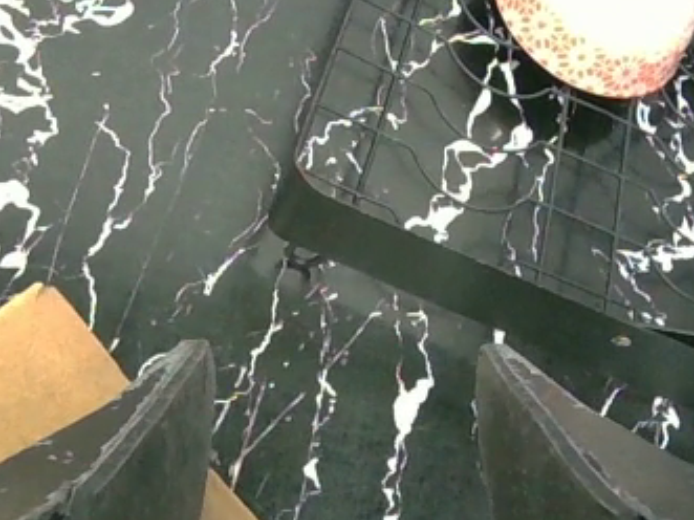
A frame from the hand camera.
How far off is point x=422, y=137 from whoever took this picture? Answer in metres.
I'd estimate 0.418 metres.

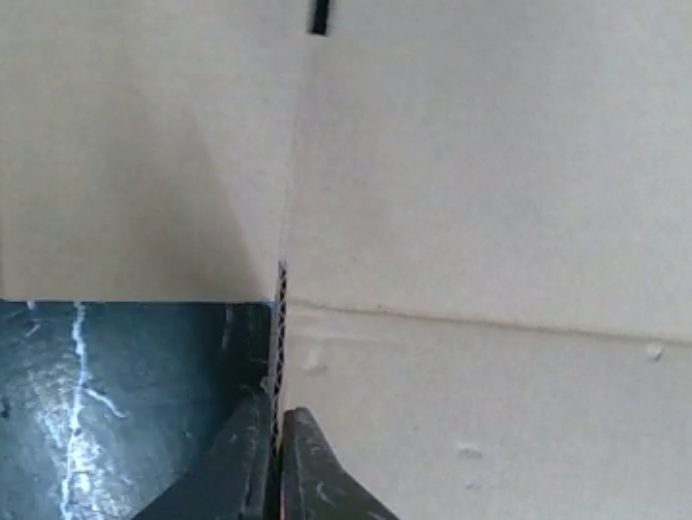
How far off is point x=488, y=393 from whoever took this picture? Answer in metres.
I'd estimate 0.179 metres.

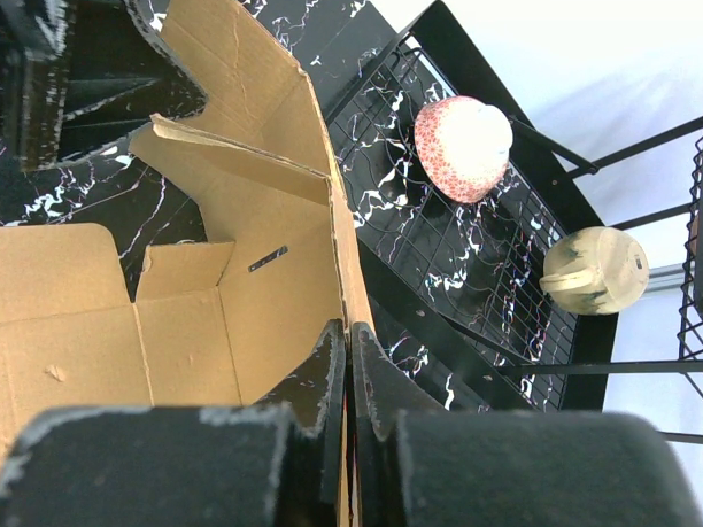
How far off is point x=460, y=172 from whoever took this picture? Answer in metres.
I'd estimate 0.445 metres.

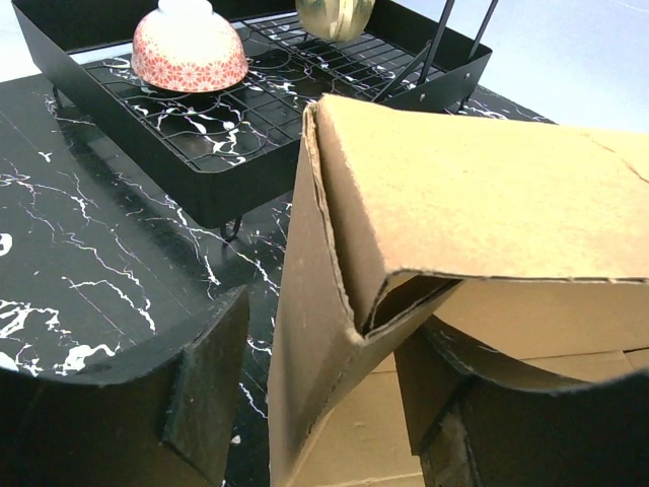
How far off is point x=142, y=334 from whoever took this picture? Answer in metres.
I'd estimate 0.240 metres.

